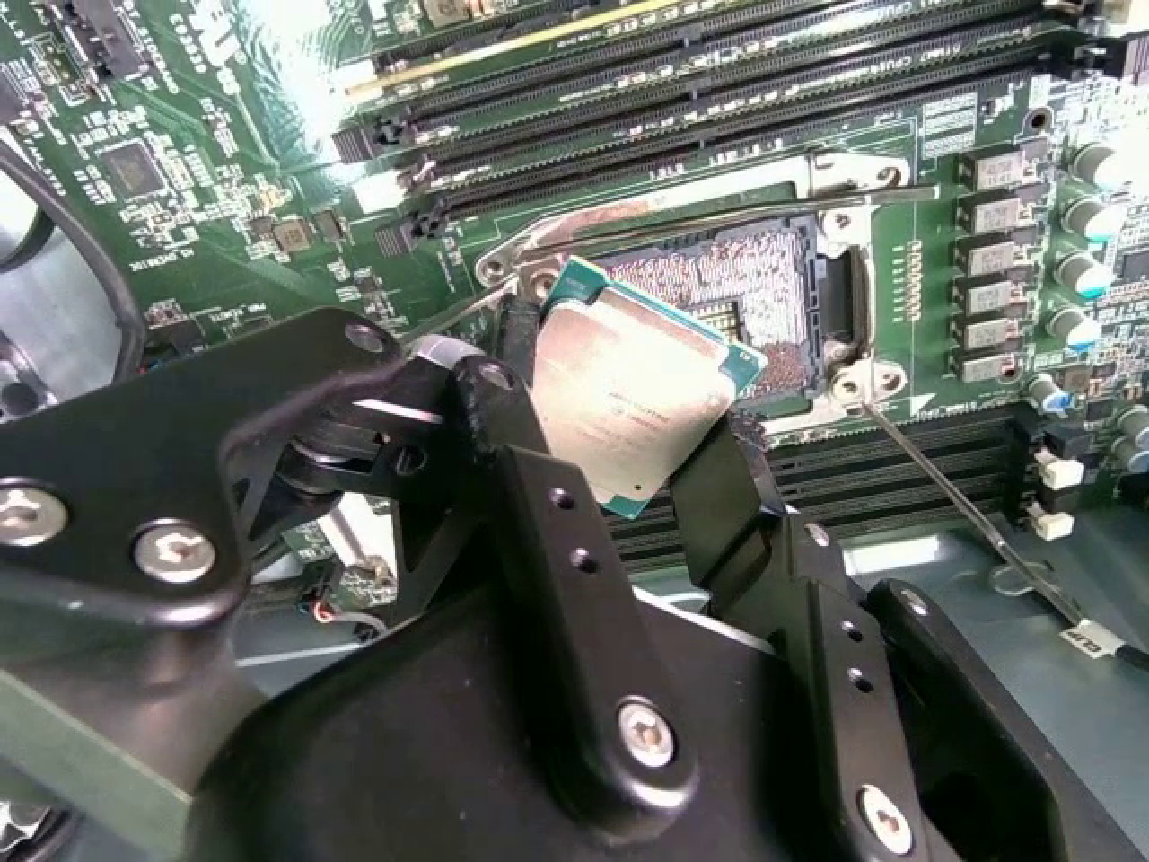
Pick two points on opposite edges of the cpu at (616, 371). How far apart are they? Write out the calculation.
True size ≈ 4.4 cm
Edges: (542, 306), (699, 444)
Size in the image = √((699 − 542)² + (444 − 306)²) = 209 px
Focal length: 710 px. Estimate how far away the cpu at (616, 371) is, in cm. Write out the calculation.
Distance = focal length × true size / size in the image = 710 × 4.4 / 209 = 14.9 cm
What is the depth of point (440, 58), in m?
0.15
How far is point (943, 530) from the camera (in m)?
0.23
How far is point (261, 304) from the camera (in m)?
0.18
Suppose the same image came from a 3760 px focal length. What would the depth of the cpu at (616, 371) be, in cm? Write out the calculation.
Distance = focal length × true size / size in the image = 3760 × 4.4 / 209 = 79.2 cm
